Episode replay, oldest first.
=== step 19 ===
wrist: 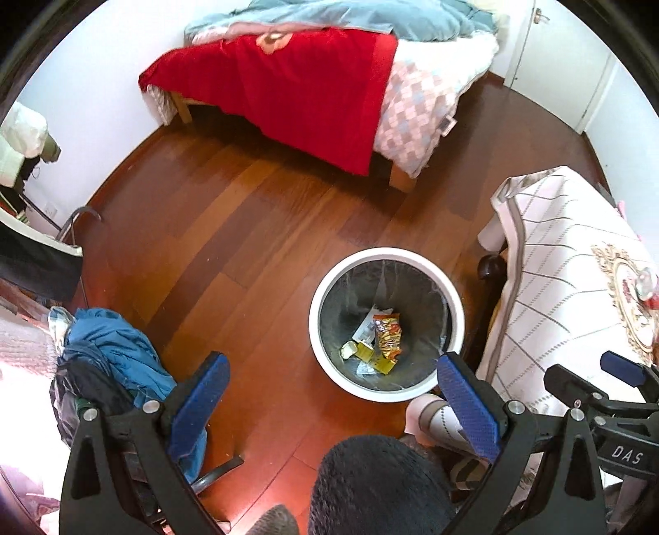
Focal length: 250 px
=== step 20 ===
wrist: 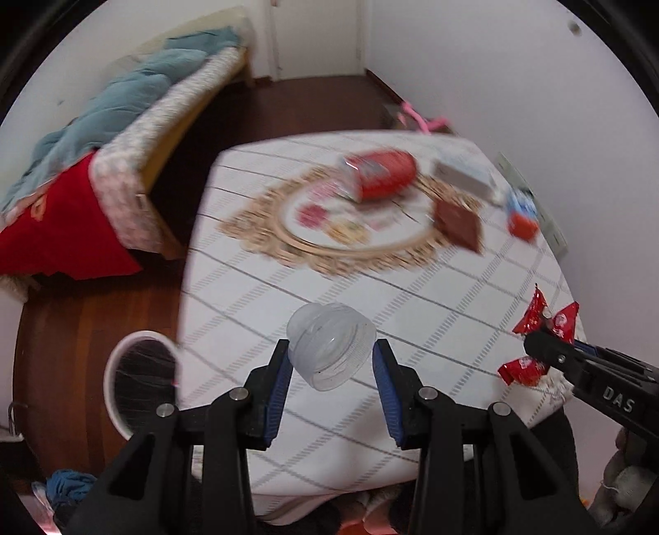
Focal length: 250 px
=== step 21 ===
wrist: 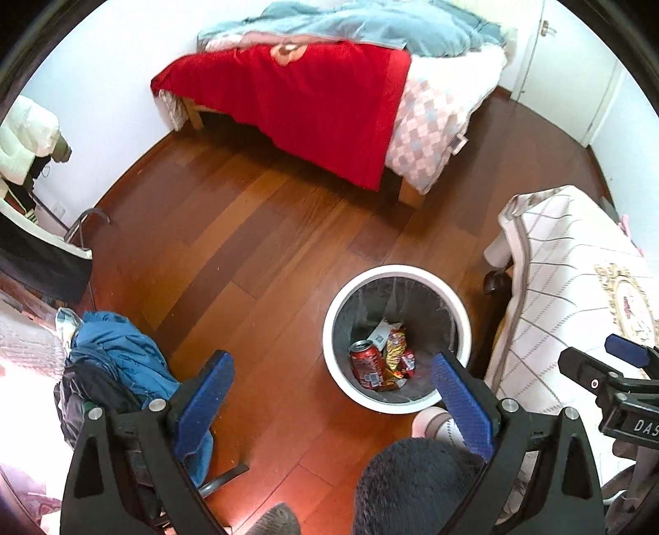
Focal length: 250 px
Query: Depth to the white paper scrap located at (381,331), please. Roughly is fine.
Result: Approx. 0.58 meters
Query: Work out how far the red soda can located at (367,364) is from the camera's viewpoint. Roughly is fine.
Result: Approx. 0.52 meters
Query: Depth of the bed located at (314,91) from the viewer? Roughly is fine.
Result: Approx. 0.58 meters
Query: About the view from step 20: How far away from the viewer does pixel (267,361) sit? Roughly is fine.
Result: Approx. 0.24 meters
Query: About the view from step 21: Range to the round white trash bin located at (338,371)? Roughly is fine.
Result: Approx. 0.36 meters
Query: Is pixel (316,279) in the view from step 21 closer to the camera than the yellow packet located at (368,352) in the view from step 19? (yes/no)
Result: No
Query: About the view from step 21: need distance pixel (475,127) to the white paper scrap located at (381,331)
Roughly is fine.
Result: Approx. 1.36 meters
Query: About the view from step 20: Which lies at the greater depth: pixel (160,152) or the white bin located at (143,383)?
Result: Pixel (160,152)
